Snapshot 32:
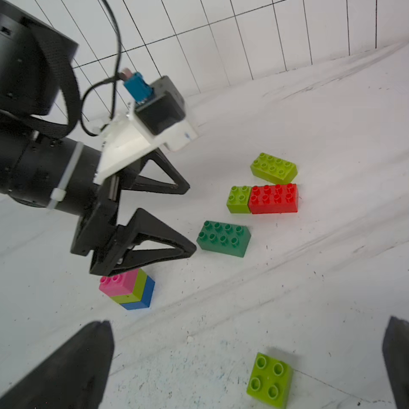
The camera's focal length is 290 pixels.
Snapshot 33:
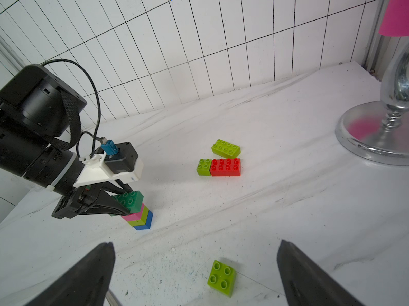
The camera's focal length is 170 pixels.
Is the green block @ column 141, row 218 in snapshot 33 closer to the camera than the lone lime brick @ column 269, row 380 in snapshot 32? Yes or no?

no

